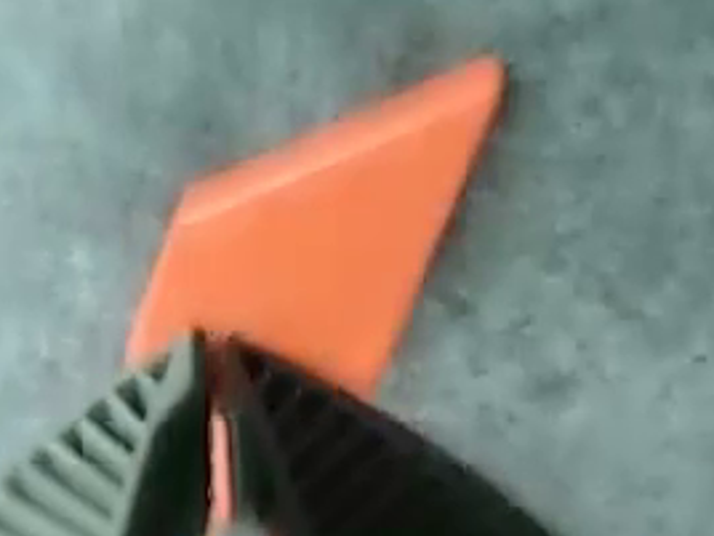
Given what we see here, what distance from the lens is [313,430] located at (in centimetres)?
11.1

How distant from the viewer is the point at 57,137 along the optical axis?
0.118m

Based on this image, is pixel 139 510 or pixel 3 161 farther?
pixel 3 161

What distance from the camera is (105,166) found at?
120 mm

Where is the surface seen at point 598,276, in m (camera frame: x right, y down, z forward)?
(0.025, 0.001, 0.127)

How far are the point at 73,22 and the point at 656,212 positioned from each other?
6.1cm

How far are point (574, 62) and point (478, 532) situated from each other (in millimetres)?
47

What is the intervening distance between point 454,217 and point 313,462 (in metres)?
0.030

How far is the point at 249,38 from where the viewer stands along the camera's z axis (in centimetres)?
11.5

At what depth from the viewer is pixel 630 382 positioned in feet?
0.436

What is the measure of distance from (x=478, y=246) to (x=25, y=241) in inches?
1.83

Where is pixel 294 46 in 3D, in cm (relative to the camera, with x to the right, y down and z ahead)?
(-0.6, -2.1, 11.5)

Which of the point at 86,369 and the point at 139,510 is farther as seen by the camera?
the point at 86,369

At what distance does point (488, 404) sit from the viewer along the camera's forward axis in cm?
13.3

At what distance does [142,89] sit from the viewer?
11.6 cm

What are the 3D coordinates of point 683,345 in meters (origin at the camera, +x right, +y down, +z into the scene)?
(0.035, 0.008, 0.131)

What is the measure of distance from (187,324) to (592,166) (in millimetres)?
44

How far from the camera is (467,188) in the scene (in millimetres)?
122

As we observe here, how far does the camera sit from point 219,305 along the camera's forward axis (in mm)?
121
